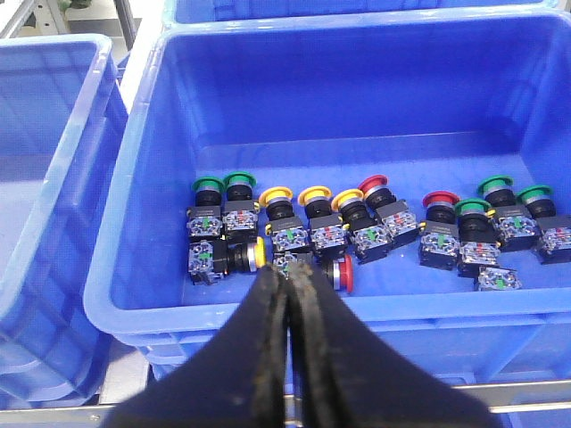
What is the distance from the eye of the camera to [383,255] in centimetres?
45.0

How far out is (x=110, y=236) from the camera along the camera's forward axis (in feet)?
0.956

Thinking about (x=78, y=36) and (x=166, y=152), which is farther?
(x=78, y=36)

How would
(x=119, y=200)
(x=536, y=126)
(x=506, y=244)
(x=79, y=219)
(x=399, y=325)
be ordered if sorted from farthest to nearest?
(x=536, y=126) → (x=506, y=244) → (x=79, y=219) → (x=119, y=200) → (x=399, y=325)

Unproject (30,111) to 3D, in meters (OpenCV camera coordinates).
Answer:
(-0.296, -0.096, 0.512)

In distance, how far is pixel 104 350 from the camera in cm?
38.9

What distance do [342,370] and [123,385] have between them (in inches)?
14.30

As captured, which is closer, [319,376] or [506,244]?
[319,376]

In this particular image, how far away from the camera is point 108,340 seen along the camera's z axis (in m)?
0.396

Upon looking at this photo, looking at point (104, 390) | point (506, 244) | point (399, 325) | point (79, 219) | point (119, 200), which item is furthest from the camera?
point (506, 244)

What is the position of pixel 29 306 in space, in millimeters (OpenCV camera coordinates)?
(-169, 74, 290)

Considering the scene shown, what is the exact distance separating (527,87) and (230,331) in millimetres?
529

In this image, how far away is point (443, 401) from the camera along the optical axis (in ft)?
0.200

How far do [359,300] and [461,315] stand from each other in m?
0.057

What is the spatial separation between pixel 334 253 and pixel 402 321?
18.0 cm

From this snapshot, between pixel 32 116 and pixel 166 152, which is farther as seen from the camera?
pixel 32 116

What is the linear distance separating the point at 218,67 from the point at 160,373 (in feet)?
1.014

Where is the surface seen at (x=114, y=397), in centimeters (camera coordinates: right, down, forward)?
(-14.3, 16.9, 36.8)

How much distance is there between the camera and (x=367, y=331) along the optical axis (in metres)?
0.086

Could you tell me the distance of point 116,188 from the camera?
317mm

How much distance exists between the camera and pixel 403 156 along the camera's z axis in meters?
0.546

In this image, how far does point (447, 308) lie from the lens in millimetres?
252

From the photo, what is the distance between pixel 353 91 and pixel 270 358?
0.465 m
